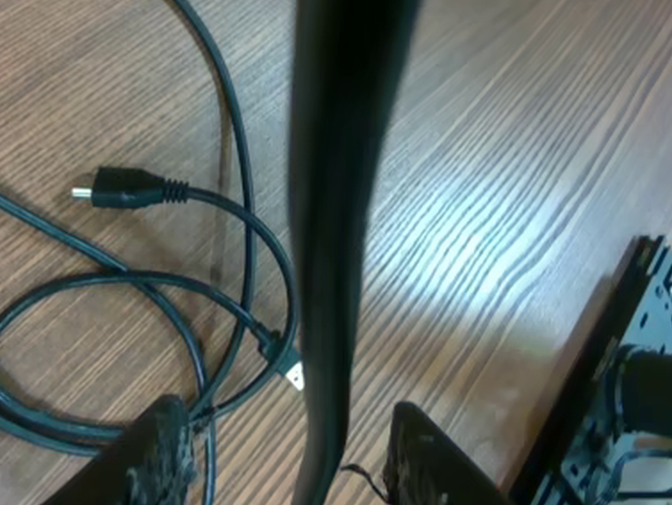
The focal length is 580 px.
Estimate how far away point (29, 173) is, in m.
0.259
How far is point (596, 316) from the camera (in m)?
0.487
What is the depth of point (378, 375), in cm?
36.0
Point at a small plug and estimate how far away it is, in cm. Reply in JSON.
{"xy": [127, 188], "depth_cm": 25.8}
